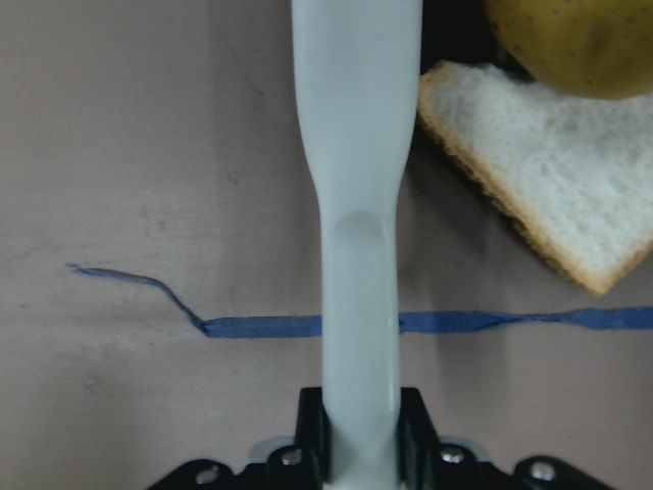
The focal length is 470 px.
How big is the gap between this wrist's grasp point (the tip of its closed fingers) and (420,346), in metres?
0.056

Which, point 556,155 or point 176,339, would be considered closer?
point 556,155

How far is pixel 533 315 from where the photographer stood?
20.1cm

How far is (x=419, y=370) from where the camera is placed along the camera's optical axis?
20.9cm

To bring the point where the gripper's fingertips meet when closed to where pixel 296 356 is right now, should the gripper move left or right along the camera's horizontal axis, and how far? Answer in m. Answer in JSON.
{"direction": "left", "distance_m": 0.027}

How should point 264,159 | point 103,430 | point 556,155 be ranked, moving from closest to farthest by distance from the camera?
point 556,155
point 264,159
point 103,430

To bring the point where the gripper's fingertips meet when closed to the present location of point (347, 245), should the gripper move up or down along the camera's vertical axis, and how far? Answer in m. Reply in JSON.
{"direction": "up", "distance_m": 0.058}

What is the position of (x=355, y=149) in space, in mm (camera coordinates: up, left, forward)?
(30, -8, 144)

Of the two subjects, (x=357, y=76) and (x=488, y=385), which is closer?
(x=357, y=76)

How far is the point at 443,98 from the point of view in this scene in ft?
0.568

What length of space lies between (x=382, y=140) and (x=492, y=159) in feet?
0.175

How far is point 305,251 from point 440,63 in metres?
0.090

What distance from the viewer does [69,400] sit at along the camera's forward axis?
22.3 centimetres

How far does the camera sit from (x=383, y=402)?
14.1 cm

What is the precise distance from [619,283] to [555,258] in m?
0.039

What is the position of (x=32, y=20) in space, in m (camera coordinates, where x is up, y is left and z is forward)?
(0.092, 0.120, 0.191)

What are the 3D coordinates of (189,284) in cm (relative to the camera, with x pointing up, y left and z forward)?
(-1.6, 6.1, 20.8)

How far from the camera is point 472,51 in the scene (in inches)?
7.18

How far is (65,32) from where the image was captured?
0.625 ft

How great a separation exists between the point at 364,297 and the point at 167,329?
0.364 ft

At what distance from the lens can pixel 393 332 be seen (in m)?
0.144

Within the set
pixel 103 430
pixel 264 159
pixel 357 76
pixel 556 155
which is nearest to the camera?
pixel 357 76

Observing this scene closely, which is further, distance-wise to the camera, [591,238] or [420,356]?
[420,356]

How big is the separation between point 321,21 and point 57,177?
0.135 metres

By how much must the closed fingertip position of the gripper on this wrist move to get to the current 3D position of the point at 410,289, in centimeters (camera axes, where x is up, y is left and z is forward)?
(3.9, -2.2, 4.2)

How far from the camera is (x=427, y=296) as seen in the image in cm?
20.2

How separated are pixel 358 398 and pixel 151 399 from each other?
12.4cm
